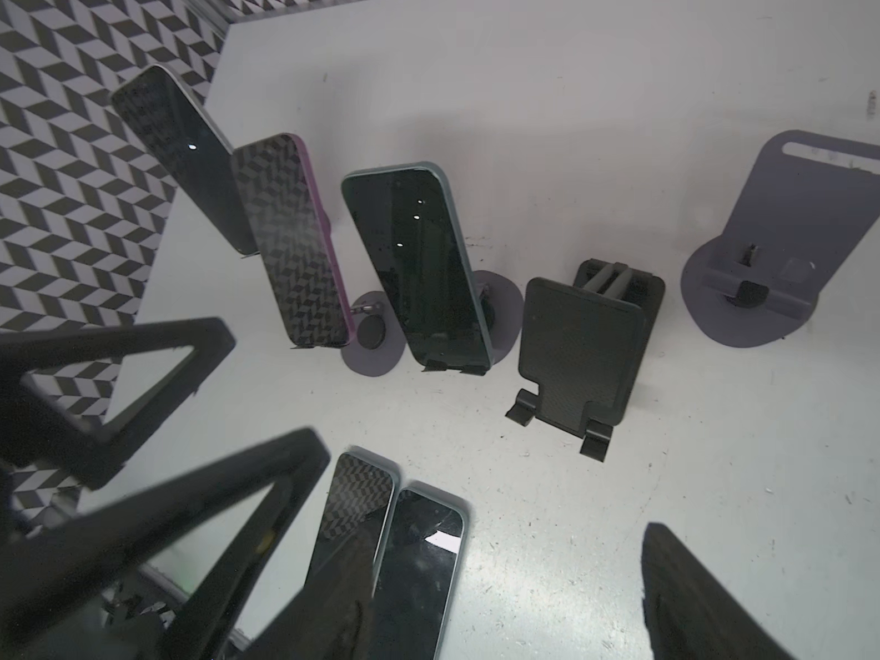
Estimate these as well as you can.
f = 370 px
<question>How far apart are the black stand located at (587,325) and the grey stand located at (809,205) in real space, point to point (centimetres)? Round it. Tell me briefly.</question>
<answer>12 centimetres</answer>
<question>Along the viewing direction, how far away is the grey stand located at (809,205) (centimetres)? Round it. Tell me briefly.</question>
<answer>Close to 18 centimetres.</answer>
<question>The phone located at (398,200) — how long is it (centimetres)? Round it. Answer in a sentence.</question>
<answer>My estimate is 15 centimetres.</answer>
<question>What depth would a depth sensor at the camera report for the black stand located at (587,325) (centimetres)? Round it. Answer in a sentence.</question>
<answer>It's about 20 centimetres away.</answer>
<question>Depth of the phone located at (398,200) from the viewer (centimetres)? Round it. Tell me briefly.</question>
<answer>Close to 22 centimetres.</answer>
